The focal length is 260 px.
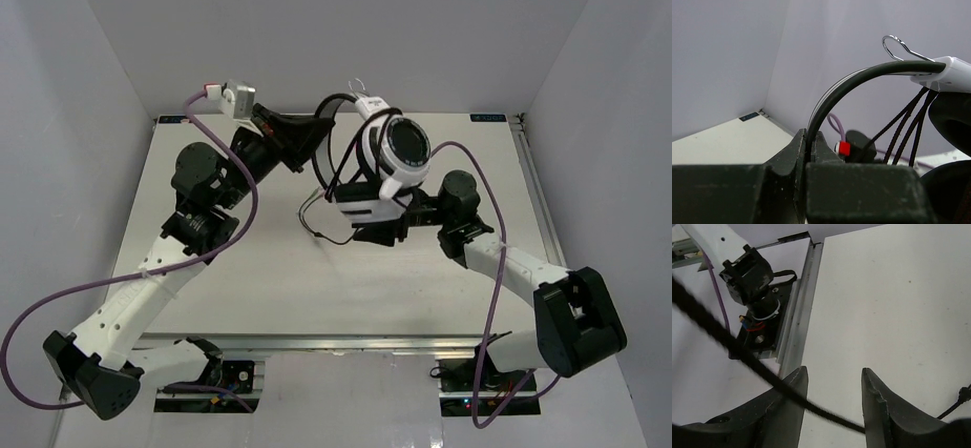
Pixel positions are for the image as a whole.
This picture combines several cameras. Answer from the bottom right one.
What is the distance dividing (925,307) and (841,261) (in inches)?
10.43

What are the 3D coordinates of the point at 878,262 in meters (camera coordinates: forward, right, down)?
(0.583, 0.131, -0.166)

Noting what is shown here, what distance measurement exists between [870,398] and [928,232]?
2.015 feet

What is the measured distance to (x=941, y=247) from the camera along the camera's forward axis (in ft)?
1.804

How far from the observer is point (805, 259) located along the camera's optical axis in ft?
2.250

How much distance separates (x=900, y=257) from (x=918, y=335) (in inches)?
9.16

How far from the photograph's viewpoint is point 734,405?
0.455 meters

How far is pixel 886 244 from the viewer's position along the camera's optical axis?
24.47 inches

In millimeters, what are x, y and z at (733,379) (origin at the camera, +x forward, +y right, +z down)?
(496, -164, 82)

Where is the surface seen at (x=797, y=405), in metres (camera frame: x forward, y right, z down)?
(0.117, -0.011, 0.031)

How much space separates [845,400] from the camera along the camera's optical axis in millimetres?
390

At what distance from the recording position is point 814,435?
0.371m

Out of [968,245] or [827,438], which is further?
[968,245]

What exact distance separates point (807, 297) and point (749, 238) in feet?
1.152

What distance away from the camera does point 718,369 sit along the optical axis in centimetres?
52.8

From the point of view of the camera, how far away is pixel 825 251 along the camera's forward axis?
0.689 metres

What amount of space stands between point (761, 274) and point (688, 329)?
0.964 feet

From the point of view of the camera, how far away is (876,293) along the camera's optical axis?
1.710 ft

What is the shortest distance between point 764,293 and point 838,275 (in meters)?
0.181

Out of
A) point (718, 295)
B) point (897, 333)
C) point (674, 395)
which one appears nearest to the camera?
point (897, 333)

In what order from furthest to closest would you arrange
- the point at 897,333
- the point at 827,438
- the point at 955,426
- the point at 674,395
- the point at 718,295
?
the point at 718,295, the point at 674,395, the point at 897,333, the point at 827,438, the point at 955,426

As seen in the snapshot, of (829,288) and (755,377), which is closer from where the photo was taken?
(755,377)
